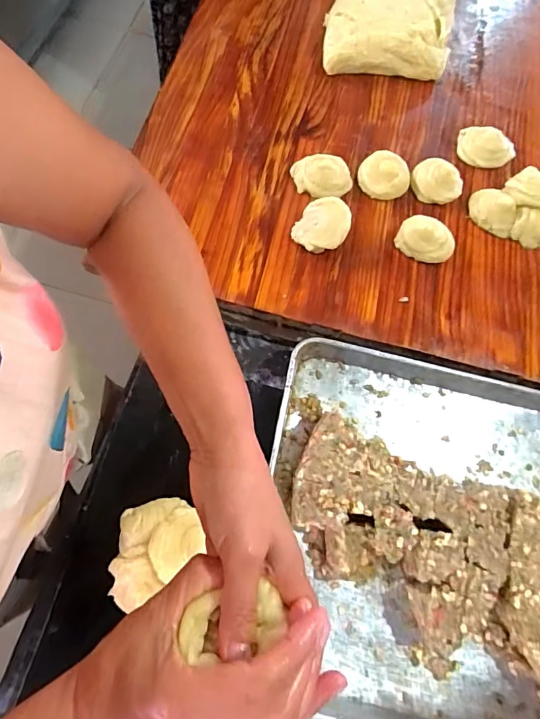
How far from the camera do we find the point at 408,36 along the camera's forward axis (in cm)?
73.3

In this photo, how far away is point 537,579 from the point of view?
0.541 m

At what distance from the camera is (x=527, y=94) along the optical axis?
0.806 m

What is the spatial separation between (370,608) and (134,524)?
0.970 feet

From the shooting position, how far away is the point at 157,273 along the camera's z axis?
30.0cm

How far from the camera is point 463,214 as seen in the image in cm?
70.0

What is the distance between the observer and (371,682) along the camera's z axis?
21.28 inches

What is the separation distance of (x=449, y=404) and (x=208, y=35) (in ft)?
2.494

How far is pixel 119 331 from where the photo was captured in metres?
0.899

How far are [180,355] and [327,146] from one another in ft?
1.867

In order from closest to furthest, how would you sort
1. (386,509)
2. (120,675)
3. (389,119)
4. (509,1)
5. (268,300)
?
1. (120,675)
2. (386,509)
3. (268,300)
4. (389,119)
5. (509,1)

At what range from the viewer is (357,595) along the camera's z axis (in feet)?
1.861

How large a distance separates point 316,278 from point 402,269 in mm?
131

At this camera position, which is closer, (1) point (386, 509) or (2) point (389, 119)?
(1) point (386, 509)

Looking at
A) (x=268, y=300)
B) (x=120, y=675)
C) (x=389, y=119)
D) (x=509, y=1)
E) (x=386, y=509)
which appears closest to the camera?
(x=120, y=675)

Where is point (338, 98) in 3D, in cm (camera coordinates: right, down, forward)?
(11.9, -46.8, 75.1)

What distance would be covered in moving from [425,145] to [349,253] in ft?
0.839

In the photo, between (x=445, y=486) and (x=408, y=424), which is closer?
(x=445, y=486)

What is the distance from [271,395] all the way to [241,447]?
13.49 inches

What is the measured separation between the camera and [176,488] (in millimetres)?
583

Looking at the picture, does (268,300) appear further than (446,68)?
No

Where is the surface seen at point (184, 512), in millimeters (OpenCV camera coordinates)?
(-102, 174, 537)

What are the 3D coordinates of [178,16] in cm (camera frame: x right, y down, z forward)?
(-25.2, -94.8, 111.7)
